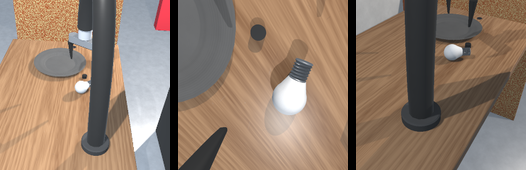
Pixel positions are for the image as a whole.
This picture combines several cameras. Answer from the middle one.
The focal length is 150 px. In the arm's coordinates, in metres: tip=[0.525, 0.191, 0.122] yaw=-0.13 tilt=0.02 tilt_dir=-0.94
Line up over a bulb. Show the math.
Bulb: at (292, 89)
Spot straight below the gripper: (285, 89)
Error right in the image ≈ 0.009 m
Error up in the image ≈ 0.001 m
Image right, in the arm's axes = (cos(yaw), sin(yaw)) = (cos(-0.13), sin(-0.13)) = (0.992, -0.130)
Image up, in the arm's axes = (-sin(yaw), cos(yaw)) = (0.130, 0.992)
Move = error right · image right + error up · image up = 0.009 · (0.992, -0.130) + 0.001 · (0.130, 0.992) = (0.009, 0.000) m
Goal = tip + move = (0.525, 0.191) + (0.009, 0.000) = (0.534, 0.191) m
Length of the move = √(0.009² + 0.000²) = 0.009 m
Lined up to begin with (within 0.02 m)? 0.009 < 0.02, so yes
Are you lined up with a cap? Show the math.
Cap: at (258, 32)
Spot straight below the gripper: (285, 89)
Error right in the image ≈ -0.036 m
Error up in the image ≈ 0.071 m
Image right, in the arm's axes = (cos(yaw), sin(yaw)) = (cos(-0.13), sin(-0.13)) = (0.992, -0.130)
Image up, in the arm's axes = (-sin(yaw), cos(yaw)) = (0.130, 0.992)
Move = error right · image right + error up · image up = -0.036 · (0.992, -0.130) + 0.071 · (0.130, 0.992) = (-0.026, 0.075) m
Goal = tip + move = (0.525, 0.191) + (-0.026, 0.075) = (0.499, 0.266) m
Length of the move = √((-0.026)² + 0.075²) = 0.079 m
Lined up (within 0.02 m)? 0.079 ≥ 0.02, so no
